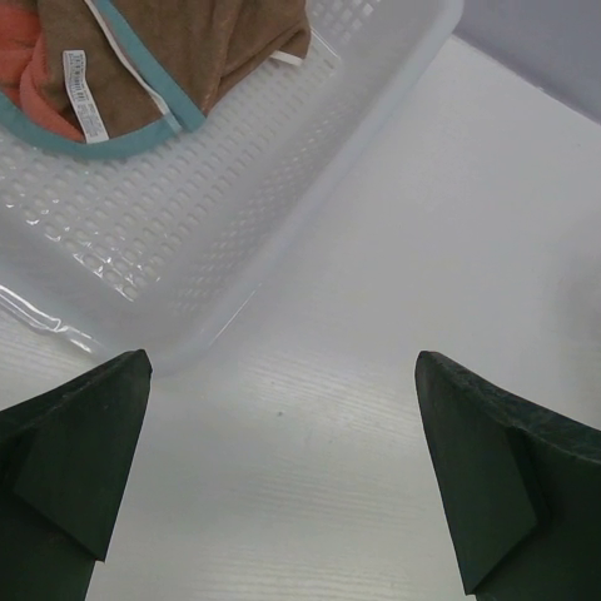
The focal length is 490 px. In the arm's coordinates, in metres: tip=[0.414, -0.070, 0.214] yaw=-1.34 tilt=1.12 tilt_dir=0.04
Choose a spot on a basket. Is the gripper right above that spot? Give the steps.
Basket: pixel (140, 251)
Going straight down, the gripper lands at: (186, 386)
Gap right in the image: about -0.035 m
Gap up in the image: about 0.090 m
Image right, in the arm's axes = (cos(yaw), sin(yaw)) = (cos(-1.34), sin(-1.34)) = (0.229, -0.973)
Image up, in the arm's axes = (-sin(yaw), cos(yaw)) = (0.973, 0.229)
Move = gap right * image right + gap up * image up = -0.035 * (0.229, -0.973) + 0.090 * (0.973, 0.229) = (0.080, 0.055) m
Goal = tip + move = (0.414, -0.070) + (0.080, 0.055) = (0.494, -0.015) m
Distance to move = sqrt(0.080^2 + 0.055^2) = 0.097 m
Lined up (within 0.02 m)? 0.097 >= 0.02, so no
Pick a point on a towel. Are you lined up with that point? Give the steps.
Towel: pixel (88, 78)
Going straight down, the gripper lands at: (186, 386)
Gap right in the image: about -0.075 m
Gap up in the image: about 0.195 m
Image right, in the arm's axes = (cos(yaw), sin(yaw)) = (cos(-1.34), sin(-1.34)) = (0.229, -0.973)
Image up, in the arm's axes = (-sin(yaw), cos(yaw)) = (0.973, 0.229)
Move = gap right * image right + gap up * image up = -0.075 * (0.229, -0.973) + 0.195 * (0.973, 0.229) = (0.173, 0.118) m
Goal = tip + move = (0.414, -0.070) + (0.173, 0.118) = (0.587, 0.048) m
Distance to move = sqrt(0.173^2 + 0.118^2) = 0.209 m
Lined up (within 0.02 m)? 0.209 >= 0.02, so no
